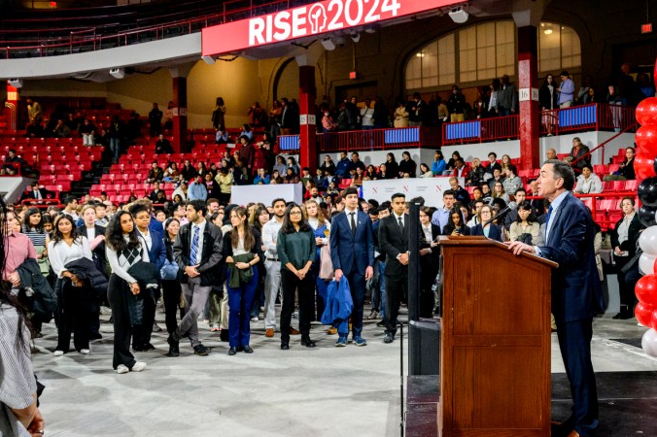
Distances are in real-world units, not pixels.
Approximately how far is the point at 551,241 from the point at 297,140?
51.7 ft

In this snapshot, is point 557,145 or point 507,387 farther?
point 557,145

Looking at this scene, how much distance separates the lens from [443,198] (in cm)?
1023

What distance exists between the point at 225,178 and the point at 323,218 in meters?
8.55

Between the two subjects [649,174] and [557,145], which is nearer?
[649,174]

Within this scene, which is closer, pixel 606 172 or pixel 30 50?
pixel 606 172

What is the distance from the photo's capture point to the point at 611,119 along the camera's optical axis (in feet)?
47.2

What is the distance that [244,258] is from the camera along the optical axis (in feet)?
22.7

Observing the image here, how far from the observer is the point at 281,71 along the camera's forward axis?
84.0 ft

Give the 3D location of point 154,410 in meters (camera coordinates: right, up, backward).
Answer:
(-1.22, -1.35, -4.96)

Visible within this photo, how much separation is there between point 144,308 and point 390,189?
619cm

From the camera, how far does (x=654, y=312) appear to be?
17.0 ft

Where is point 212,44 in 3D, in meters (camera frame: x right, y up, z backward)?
(-2.88, 4.33, -17.48)

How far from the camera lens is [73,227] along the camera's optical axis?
699cm

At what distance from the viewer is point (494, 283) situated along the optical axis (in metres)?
3.41

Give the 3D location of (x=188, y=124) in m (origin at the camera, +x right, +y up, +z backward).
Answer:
(-5.13, 3.42, -25.72)

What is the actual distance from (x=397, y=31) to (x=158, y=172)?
350 inches

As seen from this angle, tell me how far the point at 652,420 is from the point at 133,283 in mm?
4078

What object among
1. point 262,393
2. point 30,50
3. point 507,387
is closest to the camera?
point 507,387

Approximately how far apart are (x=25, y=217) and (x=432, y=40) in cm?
1568

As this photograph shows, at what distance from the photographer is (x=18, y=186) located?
62.9 feet

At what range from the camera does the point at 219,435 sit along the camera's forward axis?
437 cm

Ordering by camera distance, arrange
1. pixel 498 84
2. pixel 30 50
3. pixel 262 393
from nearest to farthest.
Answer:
pixel 262 393 < pixel 498 84 < pixel 30 50
